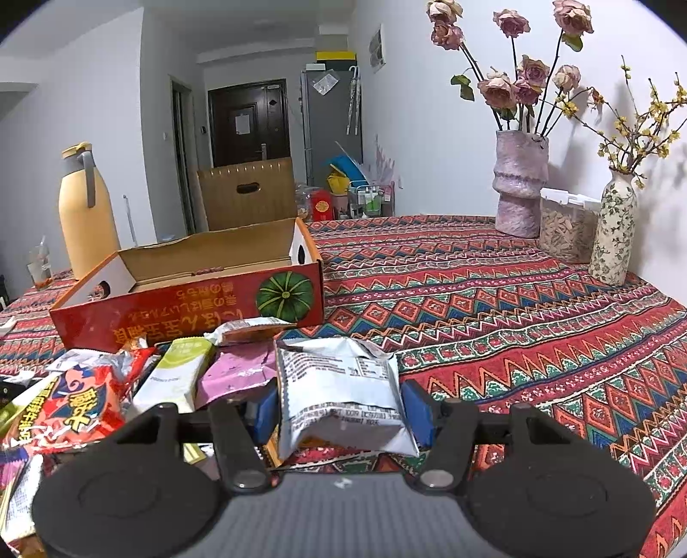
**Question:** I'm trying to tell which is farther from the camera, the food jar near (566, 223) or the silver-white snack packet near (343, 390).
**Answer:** food jar

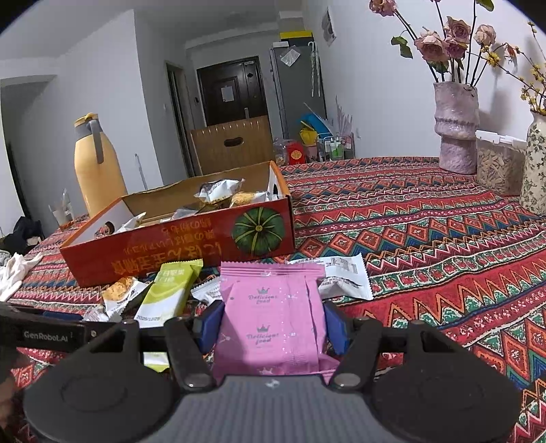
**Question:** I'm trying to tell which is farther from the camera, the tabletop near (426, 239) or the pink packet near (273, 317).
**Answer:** tabletop

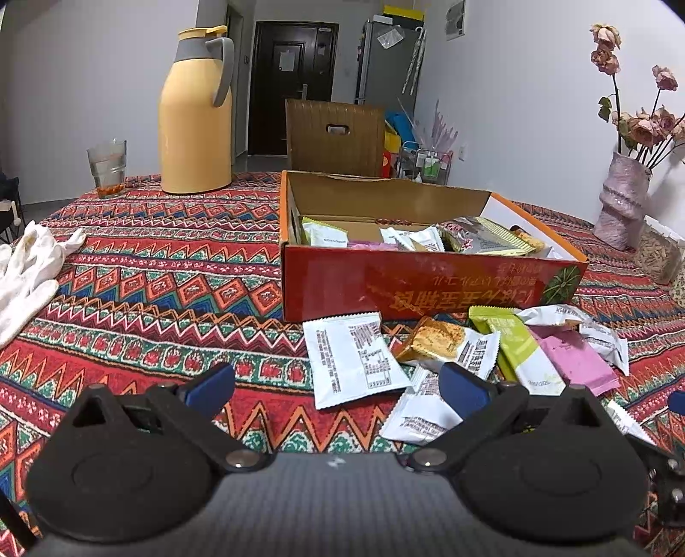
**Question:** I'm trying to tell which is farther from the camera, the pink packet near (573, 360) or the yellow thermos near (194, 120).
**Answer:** yellow thermos

